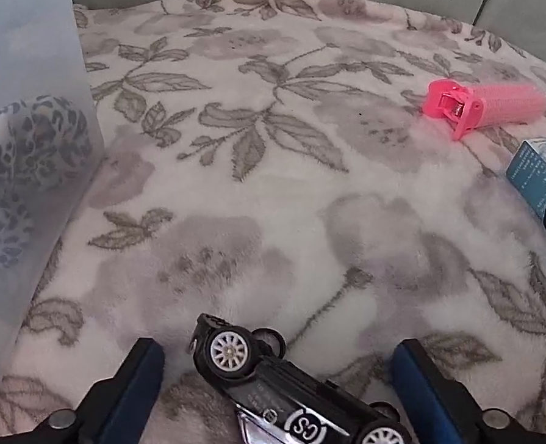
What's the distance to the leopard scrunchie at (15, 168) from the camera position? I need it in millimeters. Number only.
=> 107
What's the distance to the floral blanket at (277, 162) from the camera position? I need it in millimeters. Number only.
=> 170
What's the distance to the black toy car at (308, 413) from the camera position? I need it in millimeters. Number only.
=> 78
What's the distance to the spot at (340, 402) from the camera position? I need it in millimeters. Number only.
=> 81
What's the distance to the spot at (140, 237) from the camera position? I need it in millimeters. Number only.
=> 143
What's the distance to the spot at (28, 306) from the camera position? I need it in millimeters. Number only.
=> 120
